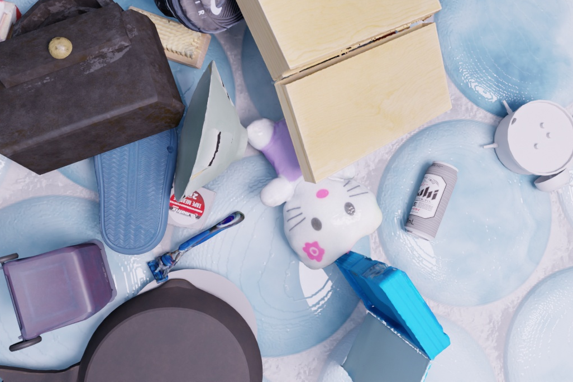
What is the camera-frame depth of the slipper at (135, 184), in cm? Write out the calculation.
Opposite edges: (139, 139), (138, 254)
Actual size across the line of sight: about 14.6 cm
Size in the image = sqrt((139 - 138)^2 + (254 - 139)^2) = 115 px
Focal length: about 510 px
Distance from the camera = focal length * actual size / size in the image = 510 * 14.6 / 115 = 64.7 cm
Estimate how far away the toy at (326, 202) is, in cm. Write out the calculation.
Opposite edges: (253, 121), (350, 250)
Actual size across the line of sight: about 21.2 cm
Size in the image = sqrt((350 - 253)^2 + (250 - 121)^2) = 161 px
Distance from the camera = focal length * actual size / size in the image = 510 * 21.2 / 161 = 67.2 cm
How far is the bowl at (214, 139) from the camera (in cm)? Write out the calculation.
Opposite edges: (212, 60), (189, 195)
Actual size across the line of sight: about 16.7 cm
Size in the image = sqrt((212 - 189)^2 + (195 - 60)^2) = 137 px
Distance from the camera = focal length * actual size / size in the image = 510 * 16.7 / 137 = 62.2 cm
